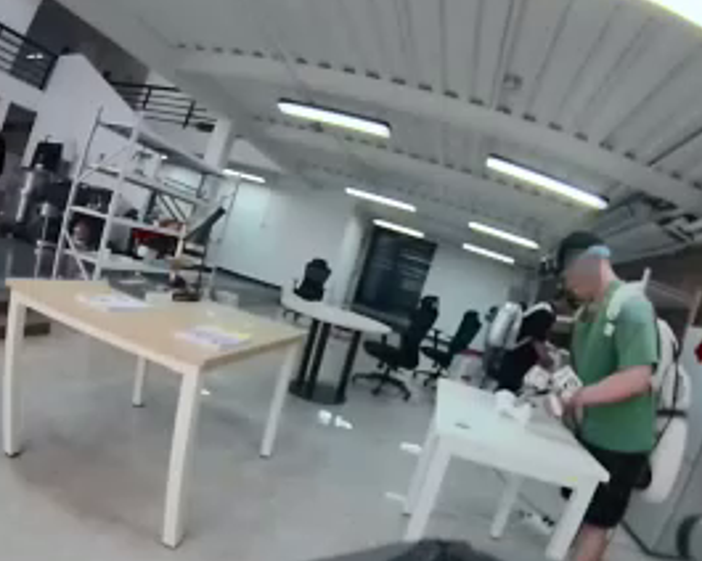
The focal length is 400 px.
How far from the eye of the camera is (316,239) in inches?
231.41

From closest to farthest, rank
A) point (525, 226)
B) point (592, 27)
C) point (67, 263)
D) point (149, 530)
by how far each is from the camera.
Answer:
point (149, 530)
point (592, 27)
point (67, 263)
point (525, 226)

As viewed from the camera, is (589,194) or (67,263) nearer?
(589,194)

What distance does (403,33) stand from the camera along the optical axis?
2.74 metres

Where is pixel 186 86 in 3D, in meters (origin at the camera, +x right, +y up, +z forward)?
(-1.904, 2.238, 4.478)

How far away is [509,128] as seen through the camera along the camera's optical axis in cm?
322.9

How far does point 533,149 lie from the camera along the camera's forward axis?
3.74 m

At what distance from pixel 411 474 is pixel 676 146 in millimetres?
3161

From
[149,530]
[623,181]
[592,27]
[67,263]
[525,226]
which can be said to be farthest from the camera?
[525,226]

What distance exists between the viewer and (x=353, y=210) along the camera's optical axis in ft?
18.73

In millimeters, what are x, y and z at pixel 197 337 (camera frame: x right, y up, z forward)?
(-546, -189, 1406)

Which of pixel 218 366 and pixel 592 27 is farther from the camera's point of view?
pixel 592 27

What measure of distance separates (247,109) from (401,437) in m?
4.79

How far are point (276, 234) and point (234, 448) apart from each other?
167.42 inches

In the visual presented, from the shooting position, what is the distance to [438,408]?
1345 millimetres

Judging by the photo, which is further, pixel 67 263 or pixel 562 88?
pixel 67 263

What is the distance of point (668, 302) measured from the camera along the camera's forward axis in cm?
301.7

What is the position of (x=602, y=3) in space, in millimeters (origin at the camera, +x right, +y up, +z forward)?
(1212, 1516, 1679)

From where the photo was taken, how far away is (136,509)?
138.4cm

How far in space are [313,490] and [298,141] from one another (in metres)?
4.77

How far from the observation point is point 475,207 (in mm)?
5249

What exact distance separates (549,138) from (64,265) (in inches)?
193.58

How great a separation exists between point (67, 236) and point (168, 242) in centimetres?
167.2
